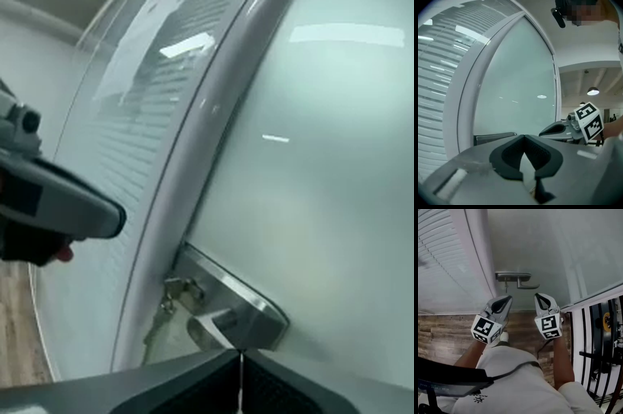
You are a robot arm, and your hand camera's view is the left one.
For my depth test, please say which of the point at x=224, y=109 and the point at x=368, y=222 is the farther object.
When the point at x=224, y=109 and the point at x=368, y=222 are compared by camera distance, the farther is the point at x=224, y=109.

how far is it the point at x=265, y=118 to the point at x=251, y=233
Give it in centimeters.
The point at x=265, y=118 and the point at x=251, y=233 sit about 15.3 cm from each other.

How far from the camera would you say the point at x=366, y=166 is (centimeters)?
In this image, the depth of the point at x=366, y=166 is roughly 18.2 cm.

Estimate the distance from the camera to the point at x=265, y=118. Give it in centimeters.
Along the camera's viewing axis, the point at x=265, y=118 is 27.8 cm out.

